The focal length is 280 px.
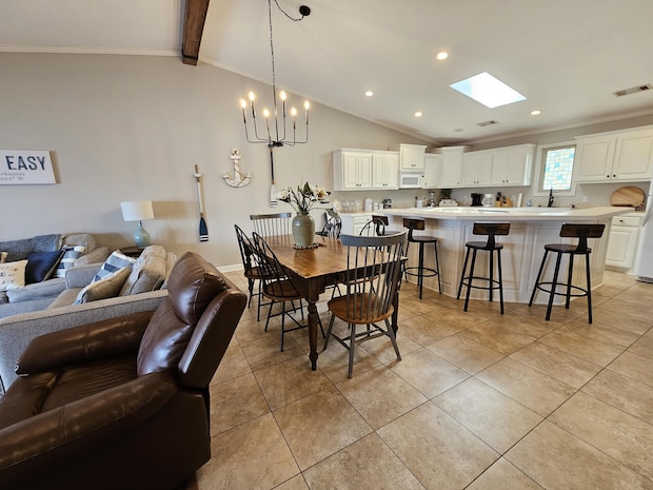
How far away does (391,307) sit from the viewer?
2226 mm

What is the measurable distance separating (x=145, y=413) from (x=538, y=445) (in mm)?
1958

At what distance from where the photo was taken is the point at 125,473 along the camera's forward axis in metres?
1.09

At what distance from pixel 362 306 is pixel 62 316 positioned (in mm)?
1883

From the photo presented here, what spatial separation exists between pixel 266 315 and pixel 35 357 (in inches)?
76.8

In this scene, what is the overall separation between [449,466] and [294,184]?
15.3 ft

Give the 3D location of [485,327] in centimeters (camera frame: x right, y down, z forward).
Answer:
(158, 82, 279)

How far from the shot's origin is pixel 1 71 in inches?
133

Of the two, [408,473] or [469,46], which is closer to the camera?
[408,473]

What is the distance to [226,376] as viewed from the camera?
2.17 metres

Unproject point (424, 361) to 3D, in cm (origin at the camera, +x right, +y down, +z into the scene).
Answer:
(80, 95, 226)

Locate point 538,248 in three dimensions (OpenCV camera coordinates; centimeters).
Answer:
(245, 4, 324)

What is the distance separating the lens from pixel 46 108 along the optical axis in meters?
3.59

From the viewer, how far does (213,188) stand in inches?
183

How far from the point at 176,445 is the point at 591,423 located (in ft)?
7.46

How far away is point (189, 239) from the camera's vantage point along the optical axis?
460cm

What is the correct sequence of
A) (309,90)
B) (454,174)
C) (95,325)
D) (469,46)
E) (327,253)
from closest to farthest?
(95,325) < (327,253) < (469,46) < (309,90) < (454,174)

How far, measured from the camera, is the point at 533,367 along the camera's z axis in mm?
2158

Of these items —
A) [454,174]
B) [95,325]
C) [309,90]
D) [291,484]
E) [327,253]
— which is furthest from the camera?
[454,174]

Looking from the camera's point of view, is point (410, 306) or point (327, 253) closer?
point (327, 253)

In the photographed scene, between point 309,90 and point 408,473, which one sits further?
point 309,90

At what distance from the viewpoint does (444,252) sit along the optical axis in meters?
3.69

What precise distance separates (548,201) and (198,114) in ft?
21.2
